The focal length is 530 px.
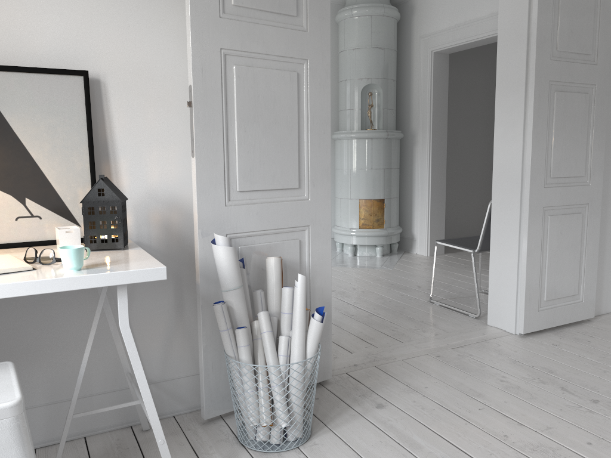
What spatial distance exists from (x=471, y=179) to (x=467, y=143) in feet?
1.58

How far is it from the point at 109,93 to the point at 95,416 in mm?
1258

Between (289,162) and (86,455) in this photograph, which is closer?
(86,455)

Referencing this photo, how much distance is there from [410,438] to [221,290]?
36.2 inches

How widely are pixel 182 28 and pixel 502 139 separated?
2006mm

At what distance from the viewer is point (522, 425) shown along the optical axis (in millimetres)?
2123

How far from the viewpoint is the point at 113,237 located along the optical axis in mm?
1762

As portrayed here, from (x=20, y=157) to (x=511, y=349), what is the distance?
8.45 feet

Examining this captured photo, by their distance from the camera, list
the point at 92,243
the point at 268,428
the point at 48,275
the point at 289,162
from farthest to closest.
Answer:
the point at 289,162
the point at 268,428
the point at 92,243
the point at 48,275

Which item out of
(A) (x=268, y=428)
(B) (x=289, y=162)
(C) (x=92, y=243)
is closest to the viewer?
(C) (x=92, y=243)

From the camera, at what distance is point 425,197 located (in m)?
5.66

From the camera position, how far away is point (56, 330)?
199cm

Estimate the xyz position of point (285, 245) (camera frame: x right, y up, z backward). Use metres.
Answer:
(-0.09, -0.08, -2.29)

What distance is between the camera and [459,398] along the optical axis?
2364 mm

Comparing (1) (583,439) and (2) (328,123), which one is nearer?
(1) (583,439)

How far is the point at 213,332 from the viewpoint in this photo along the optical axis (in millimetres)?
2120

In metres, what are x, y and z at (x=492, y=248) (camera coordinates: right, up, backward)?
(1.17, -0.13, -3.30)

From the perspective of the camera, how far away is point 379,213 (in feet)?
18.3

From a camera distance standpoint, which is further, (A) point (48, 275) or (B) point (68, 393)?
(B) point (68, 393)

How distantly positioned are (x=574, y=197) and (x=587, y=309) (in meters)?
0.75

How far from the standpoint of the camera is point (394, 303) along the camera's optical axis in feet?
12.7

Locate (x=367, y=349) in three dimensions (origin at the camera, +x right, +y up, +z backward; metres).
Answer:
(0.35, -0.69, -2.97)

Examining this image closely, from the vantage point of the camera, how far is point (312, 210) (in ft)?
7.75
